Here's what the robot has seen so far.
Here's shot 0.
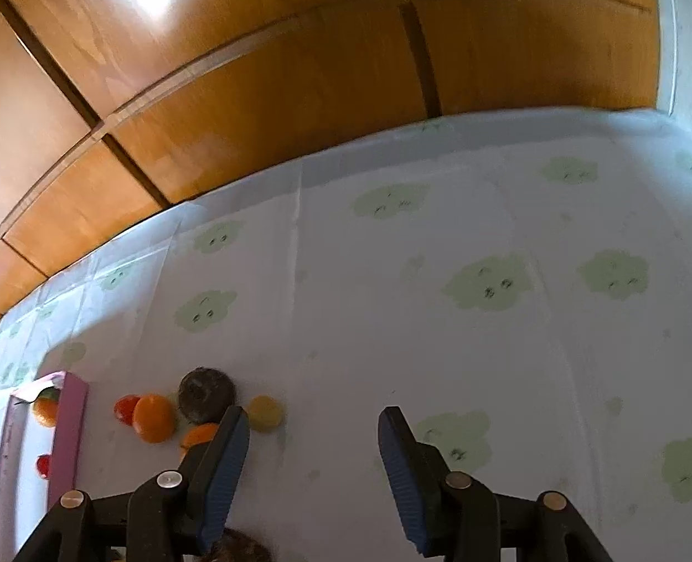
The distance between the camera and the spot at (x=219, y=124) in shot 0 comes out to 0.359 m.
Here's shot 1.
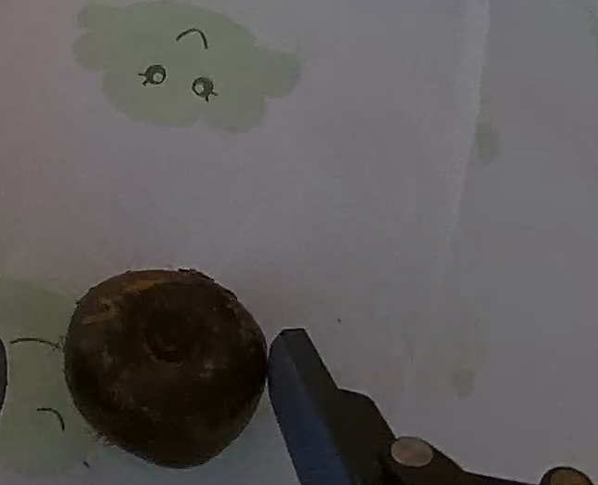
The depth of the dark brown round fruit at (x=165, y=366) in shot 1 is 0.114 m.
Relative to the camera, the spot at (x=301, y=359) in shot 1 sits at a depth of 0.111 m.
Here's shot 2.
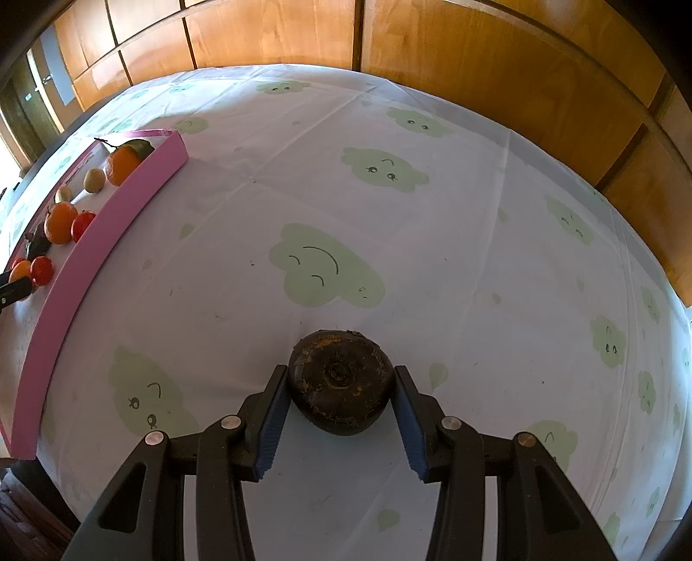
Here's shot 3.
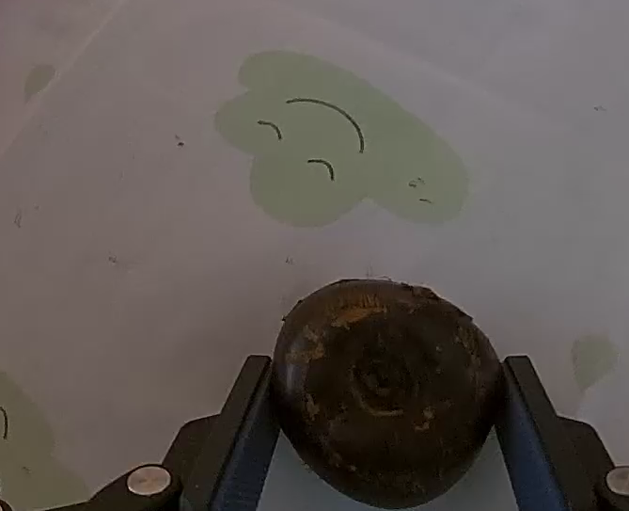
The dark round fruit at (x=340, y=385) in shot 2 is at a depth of 0.102 m.
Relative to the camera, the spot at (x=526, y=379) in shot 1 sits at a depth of 0.155 m.
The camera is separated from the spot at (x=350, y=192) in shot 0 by 0.321 m.
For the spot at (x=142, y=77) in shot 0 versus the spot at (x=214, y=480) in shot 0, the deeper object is the spot at (x=142, y=77) in shot 0.
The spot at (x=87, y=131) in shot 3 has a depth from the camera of 0.154 m.
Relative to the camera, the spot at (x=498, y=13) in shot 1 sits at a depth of 0.191 m.
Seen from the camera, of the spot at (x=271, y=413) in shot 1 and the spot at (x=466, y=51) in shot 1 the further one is the spot at (x=466, y=51) in shot 1.
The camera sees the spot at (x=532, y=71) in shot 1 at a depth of 0.187 m.
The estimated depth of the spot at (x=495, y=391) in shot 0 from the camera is 0.180 m.
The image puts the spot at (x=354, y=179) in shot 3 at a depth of 0.142 m.
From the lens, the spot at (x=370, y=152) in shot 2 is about 0.186 m away.
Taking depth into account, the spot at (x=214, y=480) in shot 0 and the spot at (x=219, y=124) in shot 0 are 0.395 m apart.
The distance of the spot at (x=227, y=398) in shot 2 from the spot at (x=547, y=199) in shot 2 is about 0.301 m.
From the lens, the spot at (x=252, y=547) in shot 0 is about 0.141 m away.
